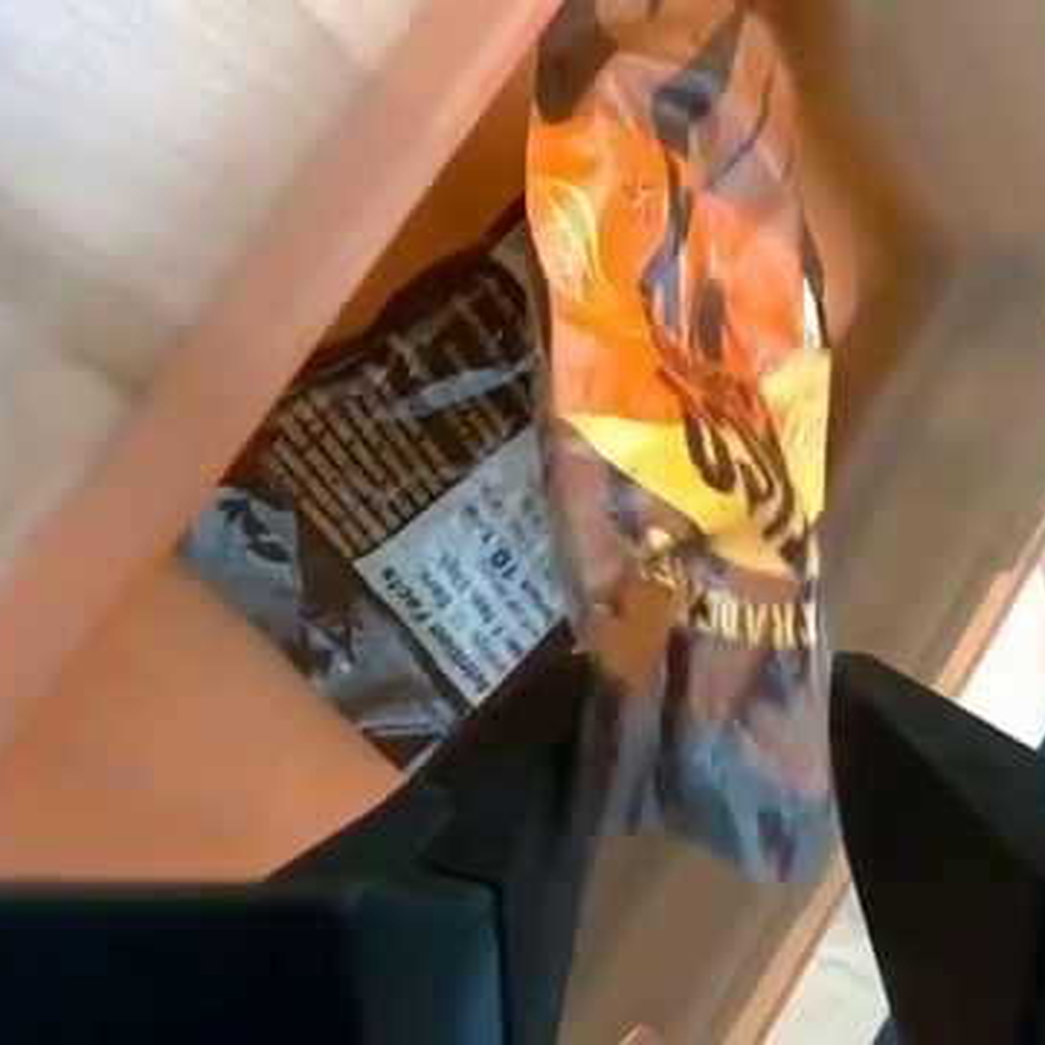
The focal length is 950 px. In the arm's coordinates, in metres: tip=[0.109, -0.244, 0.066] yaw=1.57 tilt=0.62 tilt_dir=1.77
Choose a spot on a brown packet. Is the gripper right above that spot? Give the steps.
Brown packet: at (370, 532)
Where the gripper would land: (469, 560)
Gap right in the image: about -0.016 m
Gap up in the image: about 0.007 m
Image right, in the arm's axes = (cos(yaw), sin(yaw)) = (cos(1.57), sin(1.57)) = (0.001, 1.000)
Image up, in the arm's axes = (-sin(yaw), cos(yaw)) = (-1.000, 0.001)
Move = gap right * image right + gap up * image up = -0.016 * (0.001, 1.000) + 0.007 * (-1.000, 0.001) = (-0.007, -0.016) m
New position = tip + move = (0.109, -0.244) + (-0.007, -0.016) = (0.102, -0.260) m
Distance to move = sqrt((-0.007)^2 + (-0.016)^2) = 0.017 m
Lined up (within 0.02 m)? 0.017 < 0.02, so yes
